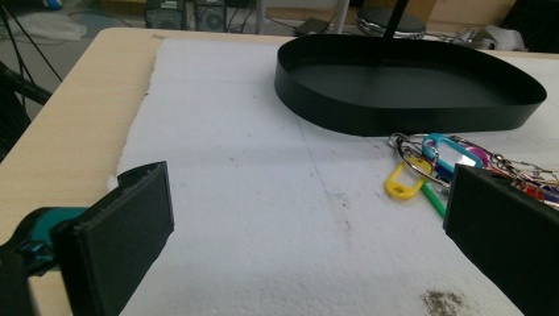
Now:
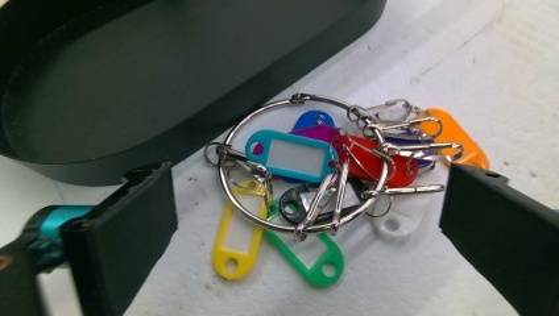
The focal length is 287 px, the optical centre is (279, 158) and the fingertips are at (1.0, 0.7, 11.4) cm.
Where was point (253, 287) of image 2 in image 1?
[408, 209]
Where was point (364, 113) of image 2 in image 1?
[505, 158]
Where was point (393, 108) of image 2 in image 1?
[526, 167]
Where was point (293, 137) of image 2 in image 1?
[457, 146]
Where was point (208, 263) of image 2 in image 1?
[381, 186]
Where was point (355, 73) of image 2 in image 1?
[496, 145]
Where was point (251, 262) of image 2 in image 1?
[411, 193]
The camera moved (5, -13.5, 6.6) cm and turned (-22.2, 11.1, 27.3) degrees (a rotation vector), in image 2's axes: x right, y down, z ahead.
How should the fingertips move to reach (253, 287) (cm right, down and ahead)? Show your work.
Same point in image 1: (408, 209)
Lens distortion: small
Corrected for the turn = (408, 209) rotated by (22.2, -11.1, -27.3) degrees = (334, 49)
Disparity in y = 49 - 287 = -238 px
Pixels from centre = 49 - 158 = -109 px
Depth = (focal length * move down - pixels from centre * move ahead) / disparity = (287 * (-13.5) - (-109) * 6.6) / (-238) = (-3874.5 - (-719.4)) / (-238) = -3155.1 / (-238) = 13.3 cm
Right of the camera = (x - centre x) * depth / focal length = (253 - 279) * 13.3 / 287 = -1.2 cm
Down from the camera = (y - centre y) * depth / focal length = (287 - 158) * 13.3 / 287 = 6.0 cm
From the fingertips = (right, down, depth) - fingertips = (-1.2, 6.0, 13.3) - (1.0, 0.7, 11.4) = (-2.2, 5.3, 1.9) cm
Between the fingers? no
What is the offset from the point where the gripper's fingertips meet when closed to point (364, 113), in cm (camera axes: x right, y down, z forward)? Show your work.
Same point in image 1: (505, 158)
Lens distortion: small
Corrected for the turn = (505, 158) rotated by (22.2, -11.1, -27.3) degrees = (401, -45)
Disparity in y = -45 - 113 = -158 px
Pixels from centre = -45 - 158 = -203 px
Depth = (focal length * move down - pixels from centre * move ahead) / disparity = (287 * (-13.5) - (-203) * 6.6) / (-158) = (-3874.5 - (-1339.8)) / (-158) = -2534.7 / (-158) = 16.0 cm
Right of the camera = (x - centre x) * depth / focal length = (364 - 279) * 16.0 / 287 = 4.7 cm
Down from the camera = (y - centre y) * depth / focal length = (113 - 158) * 16.0 / 287 = -2.5 cm
From the fingertips = (right, down, depth) - fingertips = (4.7, -2.5, 16.0) - (1.0, 0.7, 11.4) = (3.7, -3.2, 4.6) cm
Between the fingers? no
